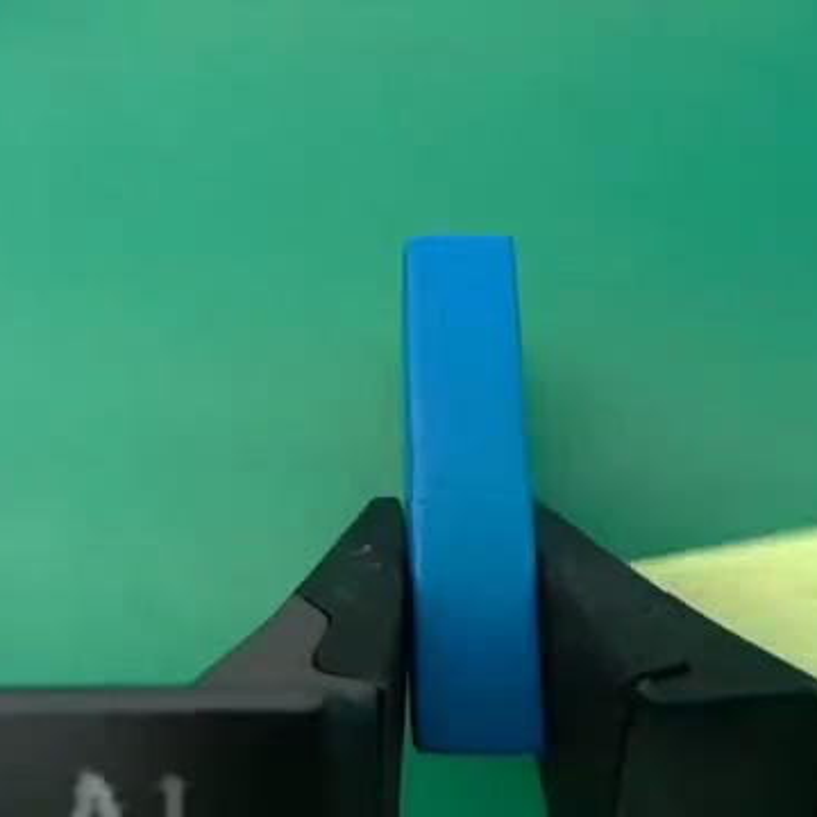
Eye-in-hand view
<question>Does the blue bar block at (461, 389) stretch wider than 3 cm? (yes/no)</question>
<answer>no</answer>
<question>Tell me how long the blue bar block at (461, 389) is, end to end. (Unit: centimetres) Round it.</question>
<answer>approx. 6 cm</answer>
